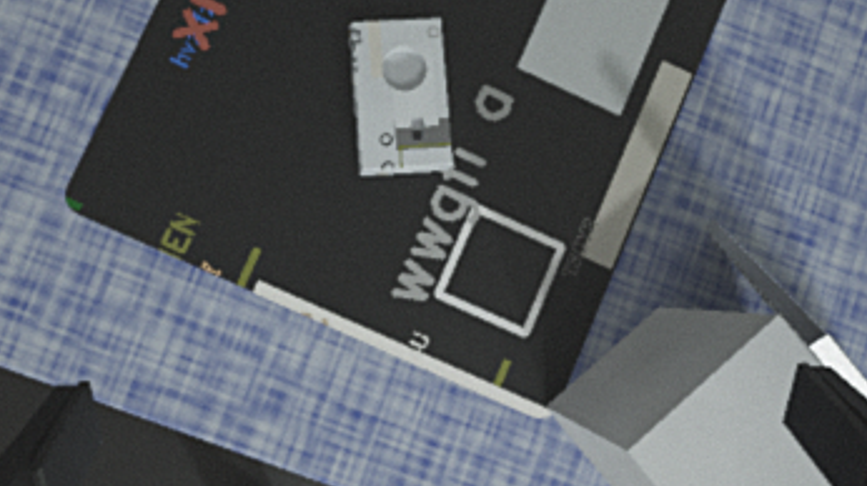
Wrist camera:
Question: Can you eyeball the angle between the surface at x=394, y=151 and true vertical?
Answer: 90°

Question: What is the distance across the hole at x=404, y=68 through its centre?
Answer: 2.0 centimetres

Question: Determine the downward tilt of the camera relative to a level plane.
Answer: 81°

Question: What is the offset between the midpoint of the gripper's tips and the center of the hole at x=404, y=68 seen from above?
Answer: 11.4 centimetres

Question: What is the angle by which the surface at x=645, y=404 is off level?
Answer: 90°

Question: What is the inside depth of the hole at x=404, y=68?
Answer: 0.8 centimetres

